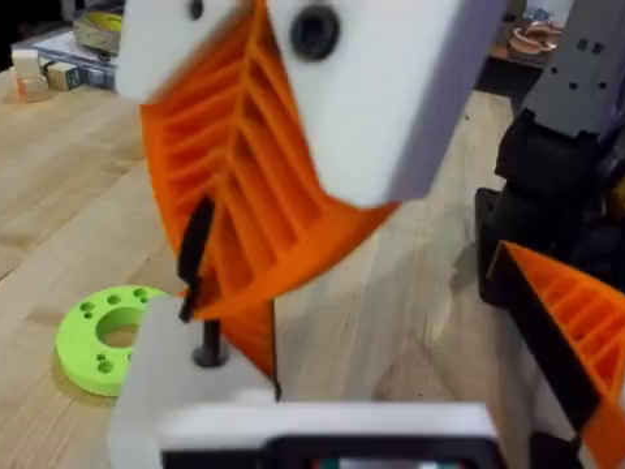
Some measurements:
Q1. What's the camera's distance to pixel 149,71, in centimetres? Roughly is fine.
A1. around 12 centimetres

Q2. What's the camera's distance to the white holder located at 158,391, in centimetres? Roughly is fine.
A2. around 11 centimetres

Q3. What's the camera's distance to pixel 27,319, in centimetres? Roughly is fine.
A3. around 33 centimetres

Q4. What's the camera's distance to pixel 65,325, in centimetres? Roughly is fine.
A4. around 31 centimetres

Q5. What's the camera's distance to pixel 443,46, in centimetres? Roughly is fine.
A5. around 9 centimetres

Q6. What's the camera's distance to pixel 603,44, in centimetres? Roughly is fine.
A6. around 37 centimetres

